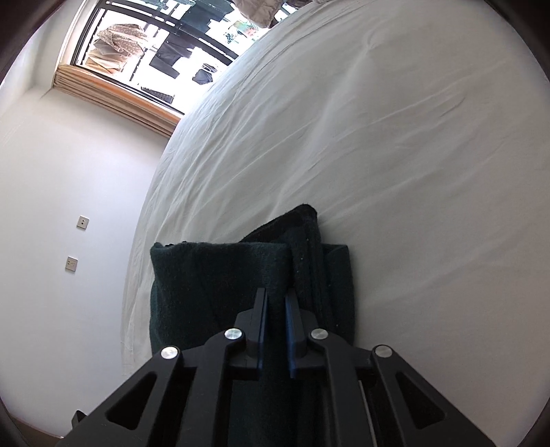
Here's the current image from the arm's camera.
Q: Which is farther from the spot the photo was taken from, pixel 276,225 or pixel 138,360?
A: Pixel 138,360.
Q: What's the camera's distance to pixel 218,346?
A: 7.3 centimetres.
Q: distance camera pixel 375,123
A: 13.5 centimetres.
